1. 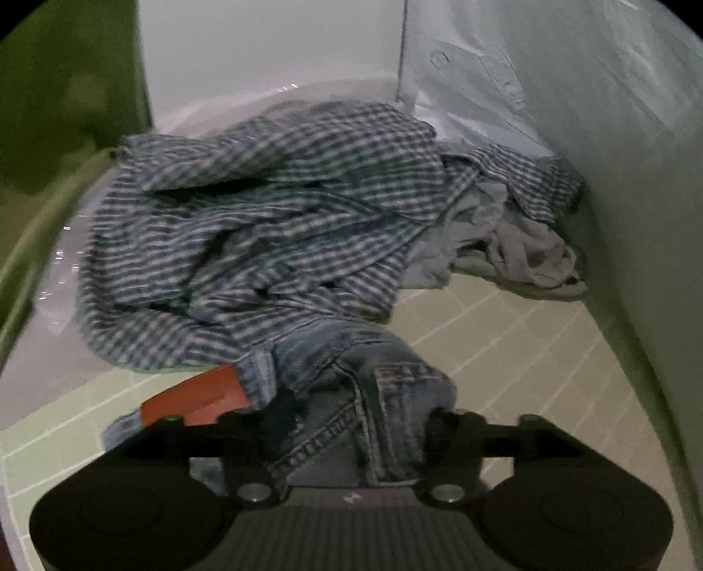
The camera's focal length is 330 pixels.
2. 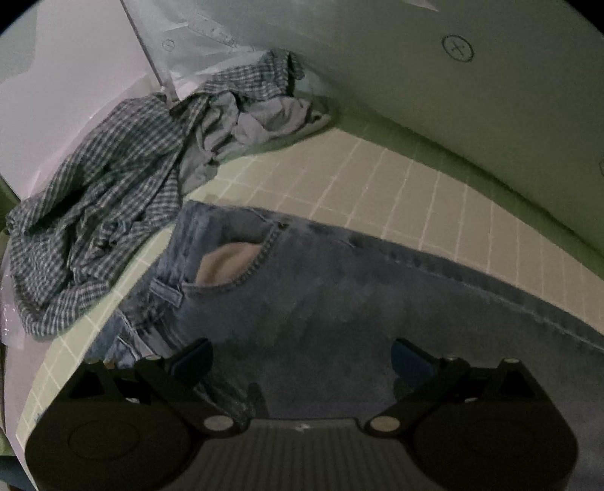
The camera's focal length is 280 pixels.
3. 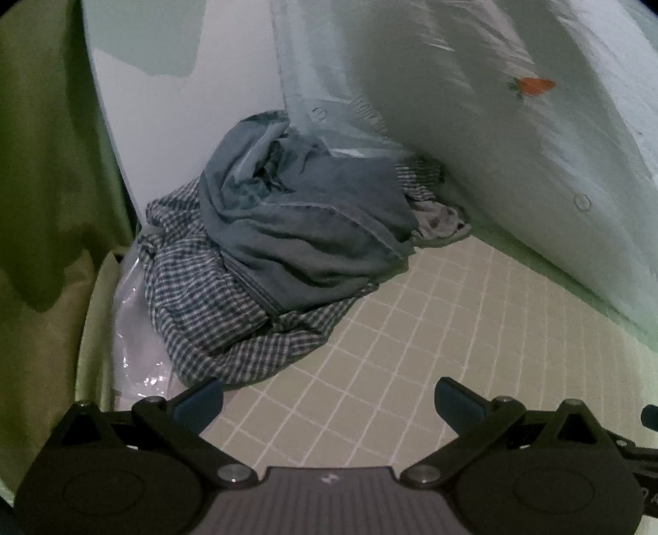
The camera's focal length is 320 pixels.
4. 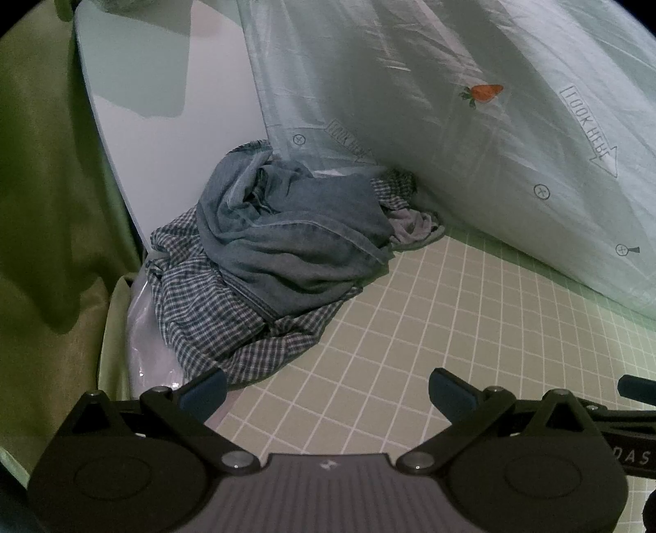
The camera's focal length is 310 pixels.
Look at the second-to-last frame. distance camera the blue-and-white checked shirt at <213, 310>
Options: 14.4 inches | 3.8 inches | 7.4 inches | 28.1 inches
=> 14.4 inches
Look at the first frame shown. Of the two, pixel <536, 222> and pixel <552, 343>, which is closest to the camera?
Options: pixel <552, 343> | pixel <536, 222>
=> pixel <552, 343>
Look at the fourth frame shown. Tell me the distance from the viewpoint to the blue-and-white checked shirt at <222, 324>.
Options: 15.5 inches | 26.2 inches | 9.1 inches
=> 15.5 inches
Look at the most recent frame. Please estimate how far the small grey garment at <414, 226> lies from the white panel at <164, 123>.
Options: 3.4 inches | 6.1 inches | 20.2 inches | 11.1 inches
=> 20.2 inches
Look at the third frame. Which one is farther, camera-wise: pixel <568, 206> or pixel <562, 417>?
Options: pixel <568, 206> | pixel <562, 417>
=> pixel <568, 206>
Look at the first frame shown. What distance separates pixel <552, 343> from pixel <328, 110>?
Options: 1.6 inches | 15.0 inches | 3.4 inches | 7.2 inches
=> 15.0 inches
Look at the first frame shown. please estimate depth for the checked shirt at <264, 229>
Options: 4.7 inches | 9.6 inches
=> 9.6 inches
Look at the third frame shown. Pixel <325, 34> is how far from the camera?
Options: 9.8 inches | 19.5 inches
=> 19.5 inches
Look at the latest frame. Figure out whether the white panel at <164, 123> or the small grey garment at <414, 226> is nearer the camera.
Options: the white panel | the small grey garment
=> the white panel
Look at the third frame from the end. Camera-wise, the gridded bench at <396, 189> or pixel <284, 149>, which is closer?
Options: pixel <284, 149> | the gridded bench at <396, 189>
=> the gridded bench at <396, 189>
